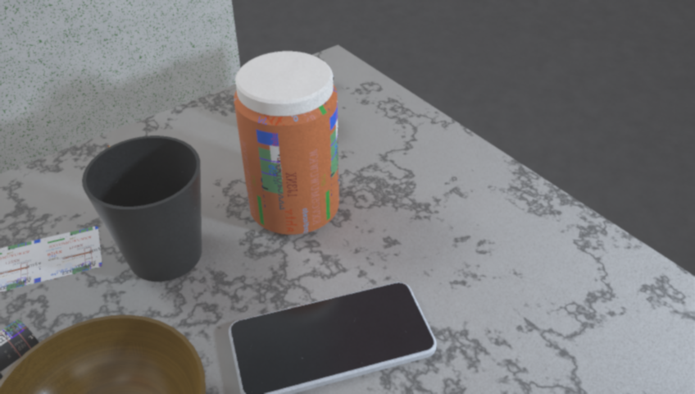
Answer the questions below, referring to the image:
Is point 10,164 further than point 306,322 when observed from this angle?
Yes

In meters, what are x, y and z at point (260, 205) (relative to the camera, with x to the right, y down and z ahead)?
(-0.078, 0.008, 0.576)

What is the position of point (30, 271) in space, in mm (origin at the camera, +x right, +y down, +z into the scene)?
(-275, 64, 562)

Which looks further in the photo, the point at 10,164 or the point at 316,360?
the point at 10,164

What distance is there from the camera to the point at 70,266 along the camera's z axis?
1.856ft

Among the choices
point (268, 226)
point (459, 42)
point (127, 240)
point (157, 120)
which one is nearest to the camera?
point (127, 240)

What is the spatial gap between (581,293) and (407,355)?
165 mm

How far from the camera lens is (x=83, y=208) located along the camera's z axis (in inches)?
24.48

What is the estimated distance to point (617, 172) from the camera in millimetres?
2114

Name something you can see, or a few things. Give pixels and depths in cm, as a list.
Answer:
- jar (288, 140): 51.6 cm
- card (49, 258): 57.2 cm

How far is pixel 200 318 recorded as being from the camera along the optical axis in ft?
1.719

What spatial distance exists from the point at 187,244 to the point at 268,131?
11.7cm

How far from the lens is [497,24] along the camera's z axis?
288.1 cm

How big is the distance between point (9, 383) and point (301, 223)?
0.842ft

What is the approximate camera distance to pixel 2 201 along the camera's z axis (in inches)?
24.80

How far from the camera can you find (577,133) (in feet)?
7.464

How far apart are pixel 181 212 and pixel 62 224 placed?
0.171m

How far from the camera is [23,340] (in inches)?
18.66
